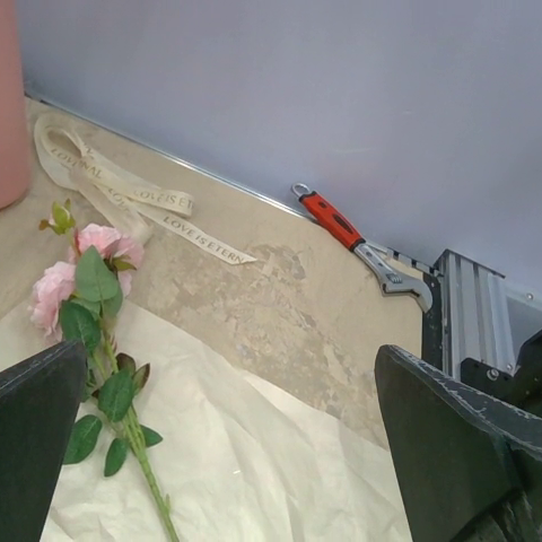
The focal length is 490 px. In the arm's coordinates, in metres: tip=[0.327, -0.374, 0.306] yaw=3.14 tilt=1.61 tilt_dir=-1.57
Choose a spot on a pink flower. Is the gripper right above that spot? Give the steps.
Pink flower: at (52, 290)
Spot straight below the gripper: below the picture
Error right in the picture ~ -0.106 m
Error up in the picture ~ 0.195 m
Picture right, in the arm's axes = (cos(yaw), sin(yaw)) = (cos(3.14), sin(3.14)) = (-1.000, 0.002)
Picture up, in the arm's axes = (-sin(yaw), cos(yaw)) = (-0.002, -1.000)
Move = error right * picture right + error up * picture up = -0.106 * (-1.000, 0.002) + 0.195 * (-0.002, -1.000) = (0.106, -0.195) m
New position = tip + move = (0.327, -0.374) + (0.106, -0.195) = (0.433, -0.569) m
Length of the move = sqrt(0.106**2 + (-0.195)**2) = 0.222 m
Lined up (within 0.02 m)? 0.222 >= 0.02, so no
